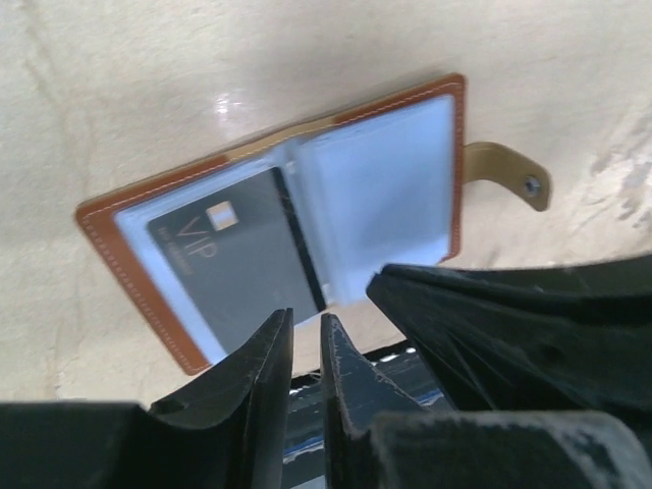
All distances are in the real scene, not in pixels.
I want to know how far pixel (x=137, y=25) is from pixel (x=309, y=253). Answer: Taking depth into account, pixel (x=137, y=25) and pixel (x=309, y=253) are 10.6 centimetres apart.
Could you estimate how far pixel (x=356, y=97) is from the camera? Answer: The range from the camera to pixel (x=356, y=97) is 17.3 centimetres.
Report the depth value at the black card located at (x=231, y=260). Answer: The camera sees the black card located at (x=231, y=260) at a depth of 17.9 centimetres.
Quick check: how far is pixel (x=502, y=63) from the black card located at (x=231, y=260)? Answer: In the real scene, pixel (x=502, y=63) and the black card located at (x=231, y=260) are separated by 14.5 centimetres, point to point.
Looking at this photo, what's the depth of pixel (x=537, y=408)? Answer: The range from the camera to pixel (x=537, y=408) is 13.1 centimetres.
